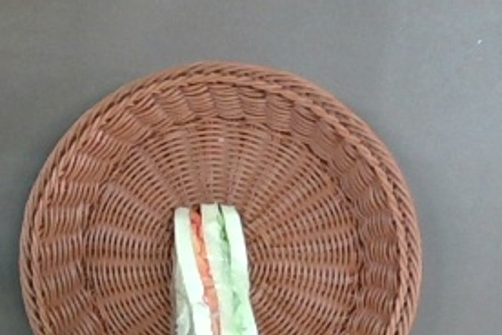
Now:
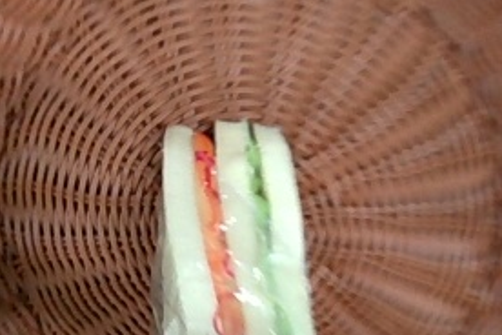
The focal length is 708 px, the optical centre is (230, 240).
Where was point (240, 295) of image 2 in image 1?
[216, 286]
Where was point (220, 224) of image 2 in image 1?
[205, 254]
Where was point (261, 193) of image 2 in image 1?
[225, 239]
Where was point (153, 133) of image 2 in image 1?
[168, 213]
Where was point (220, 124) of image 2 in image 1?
[204, 206]
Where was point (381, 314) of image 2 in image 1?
[300, 310]
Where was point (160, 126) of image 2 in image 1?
[172, 208]
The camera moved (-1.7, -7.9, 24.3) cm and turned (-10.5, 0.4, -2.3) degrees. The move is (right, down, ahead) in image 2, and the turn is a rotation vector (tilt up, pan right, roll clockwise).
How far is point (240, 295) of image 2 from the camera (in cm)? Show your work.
Match in image 1: (216, 286)
Lens distortion: small
Corrected for the turn = (216, 286) rotated by (10.5, -0.4, 2.3) degrees = (212, 155)
Parallax in y = 155 - 295 = -140 px
Pixels from centre = 155 - 240 = -85 px
Depth = (focal length * move down - pixels from centre * move ahead) / parallax = (708 * (-7.9) - (-85) * 24.3) / (-140) = (-5593.2 - (-2065.5)) / (-140) = -3527.7 / (-140) = 25.2 cm
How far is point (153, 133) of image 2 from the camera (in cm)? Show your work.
Match in image 1: (168, 213)
Lens distortion: small
Corrected for the turn = (168, 213) rotated by (10.5, -0.4, 2.3) degrees = (165, 78)
Parallax in y = 78 - 133 = -55 px
Pixels from centre = 78 - 240 = -162 px
Depth = (focal length * move down - pixels from centre * move ahead) / parallax = (708 * (-7.9) - (-162) * 24.3) / (-55) = (-5593.2 - (-3936.6)) / (-55) = -1656.6 / (-55) = 30.1 cm
